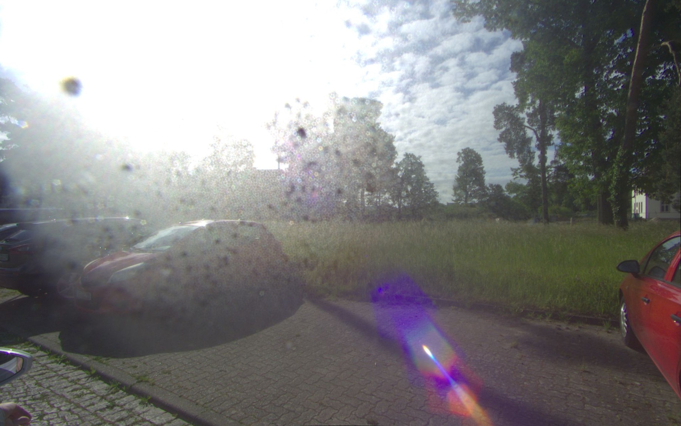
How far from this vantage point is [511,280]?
20.8ft

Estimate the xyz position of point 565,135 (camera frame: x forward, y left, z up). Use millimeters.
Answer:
(26079, -16783, 6039)

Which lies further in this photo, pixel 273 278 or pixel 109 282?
pixel 273 278

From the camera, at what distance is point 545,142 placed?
40.8m

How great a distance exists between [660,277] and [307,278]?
19.6 ft

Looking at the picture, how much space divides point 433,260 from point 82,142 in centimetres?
4843

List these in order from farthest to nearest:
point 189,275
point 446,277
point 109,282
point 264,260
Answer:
point 264,260 → point 446,277 → point 189,275 → point 109,282

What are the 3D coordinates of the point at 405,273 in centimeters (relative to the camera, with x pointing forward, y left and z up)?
(714, -132, -107)

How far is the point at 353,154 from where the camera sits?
56.8m

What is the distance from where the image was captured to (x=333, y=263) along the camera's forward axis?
804cm

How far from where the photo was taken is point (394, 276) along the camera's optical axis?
718 cm

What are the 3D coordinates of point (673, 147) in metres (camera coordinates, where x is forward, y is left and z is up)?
(18.36, -17.51, 3.67)

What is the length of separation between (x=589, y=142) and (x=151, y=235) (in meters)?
24.3

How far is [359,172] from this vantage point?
63.0m

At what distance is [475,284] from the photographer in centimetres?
644

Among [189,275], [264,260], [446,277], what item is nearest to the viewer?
[189,275]

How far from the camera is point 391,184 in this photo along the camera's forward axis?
5147 centimetres

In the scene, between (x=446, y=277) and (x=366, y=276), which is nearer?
(x=446, y=277)

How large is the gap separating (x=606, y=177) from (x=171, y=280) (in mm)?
25268

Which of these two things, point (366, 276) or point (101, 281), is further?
point (366, 276)

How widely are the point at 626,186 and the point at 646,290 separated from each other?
21.0 meters

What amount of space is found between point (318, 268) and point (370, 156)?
45.4 meters

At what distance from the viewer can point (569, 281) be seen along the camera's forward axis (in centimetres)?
569
